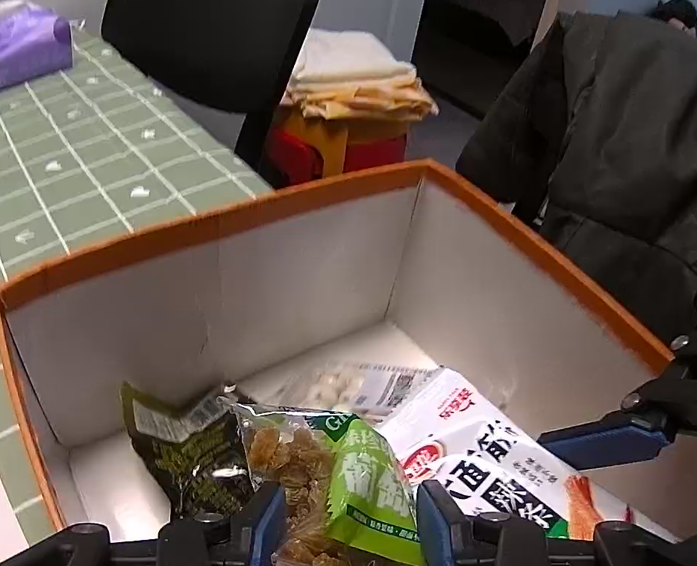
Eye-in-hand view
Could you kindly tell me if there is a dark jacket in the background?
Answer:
Yes, there is.
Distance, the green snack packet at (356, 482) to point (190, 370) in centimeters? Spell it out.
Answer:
sixteen centimetres
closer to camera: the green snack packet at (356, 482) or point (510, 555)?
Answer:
point (510, 555)
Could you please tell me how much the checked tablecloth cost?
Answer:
Sorry, the photo can't show its price.
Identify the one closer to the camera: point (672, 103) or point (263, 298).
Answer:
point (263, 298)
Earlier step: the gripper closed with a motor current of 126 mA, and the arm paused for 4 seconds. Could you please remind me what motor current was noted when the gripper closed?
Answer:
The motor current noted was 126 mA.
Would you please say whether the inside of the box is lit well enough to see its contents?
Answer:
Yes, it is lit well enough.
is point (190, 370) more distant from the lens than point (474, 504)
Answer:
yes
